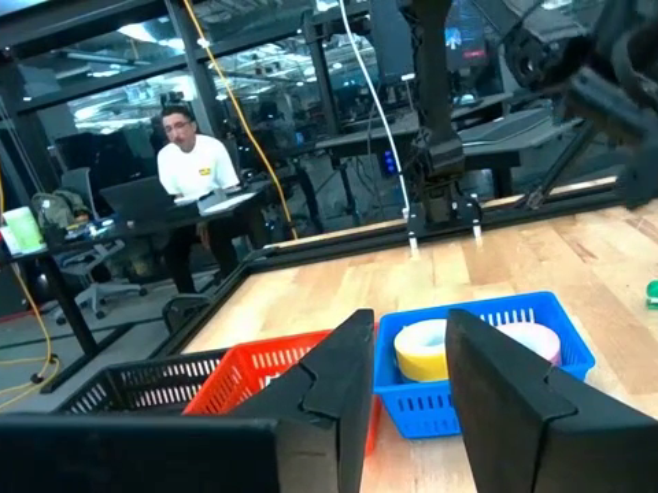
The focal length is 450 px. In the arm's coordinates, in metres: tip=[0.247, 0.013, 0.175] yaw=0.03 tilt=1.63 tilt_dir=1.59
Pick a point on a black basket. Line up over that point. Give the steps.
Black basket: pixel (154, 385)
Spot straight below the gripper: below the image
Gap right in the image ≈ -0.271 m
Gap up in the image ≈ 0.293 m
Image right, in the arm's axes = (cos(yaw), sin(yaw)) = (cos(0.03), sin(0.03)) = (1.000, 0.030)
Image up, in the arm's axes = (-sin(yaw), cos(yaw)) = (-0.030, 1.000)
Move = gap right × image right + gap up × image up = -0.271 × (1.000, 0.030) + 0.293 × (-0.030, 1.000) = (-0.280, 0.285) m
Goal = tip + move = (0.247, 0.013) + (-0.280, 0.285) = (-0.033, 0.298) m
Distance to move = √((-0.280)² + 0.285²) = 0.400 m
Lined up to begin with (within 0.02 m)? 0.400 ≥ 0.02, so no
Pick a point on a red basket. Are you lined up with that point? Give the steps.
Red basket: pixel (255, 363)
Spot straight below the gripper: below the image
Gap right in the image ≈ -0.156 m
Gap up in the image ≈ 0.281 m
Image right, in the arm's axes = (cos(yaw), sin(yaw)) = (cos(0.03), sin(0.03)) = (1.000, 0.030)
Image up, in the arm's axes = (-sin(yaw), cos(yaw)) = (-0.030, 1.000)
Move = gap right × image right + gap up × image up = -0.156 × (1.000, 0.030) + 0.281 × (-0.030, 1.000) = (-0.164, 0.276) m
Goal = tip + move = (0.247, 0.013) + (-0.164, 0.276) = (0.083, 0.289) m
Distance to move = √((-0.164)² + 0.276²) = 0.321 m
Lined up (within 0.02 m)? 0.321 ≥ 0.02, so no
